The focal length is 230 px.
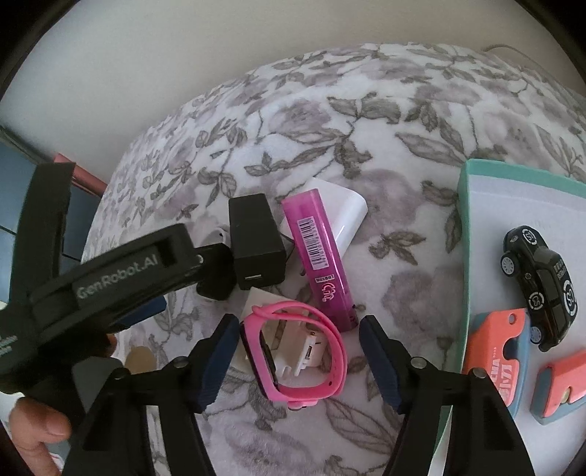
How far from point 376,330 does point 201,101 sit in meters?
0.49

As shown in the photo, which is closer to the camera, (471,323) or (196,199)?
(471,323)

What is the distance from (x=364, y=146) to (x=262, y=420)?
0.22 m

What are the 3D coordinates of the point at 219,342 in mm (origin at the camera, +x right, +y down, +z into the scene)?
(-33, 36, 87)

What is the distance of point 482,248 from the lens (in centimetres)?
10.3

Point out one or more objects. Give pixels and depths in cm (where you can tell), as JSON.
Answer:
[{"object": "black charger block", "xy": [256, 249], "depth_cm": 12.3}, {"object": "white adapter", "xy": [306, 353]}, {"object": "teal-rimmed tray", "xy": [513, 176]}, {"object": "black toy car", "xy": [538, 286]}, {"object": "pink case", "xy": [319, 256], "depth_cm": 11.2}, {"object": "white power bank", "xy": [344, 216], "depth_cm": 12.5}]

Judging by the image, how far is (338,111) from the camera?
0.18 meters

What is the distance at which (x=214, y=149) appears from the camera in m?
0.25

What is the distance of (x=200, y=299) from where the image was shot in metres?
0.19

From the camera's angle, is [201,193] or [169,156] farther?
[169,156]

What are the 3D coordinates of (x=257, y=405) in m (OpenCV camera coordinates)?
(-0.029, 0.107, 0.137)

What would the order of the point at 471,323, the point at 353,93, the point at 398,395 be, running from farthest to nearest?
1. the point at 353,93
2. the point at 471,323
3. the point at 398,395

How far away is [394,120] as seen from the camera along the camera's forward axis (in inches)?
6.03

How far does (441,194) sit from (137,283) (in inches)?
6.80

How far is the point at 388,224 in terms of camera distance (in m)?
0.14

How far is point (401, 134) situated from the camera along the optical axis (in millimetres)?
148

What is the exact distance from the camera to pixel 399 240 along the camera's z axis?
0.431ft

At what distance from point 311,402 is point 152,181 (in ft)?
1.30
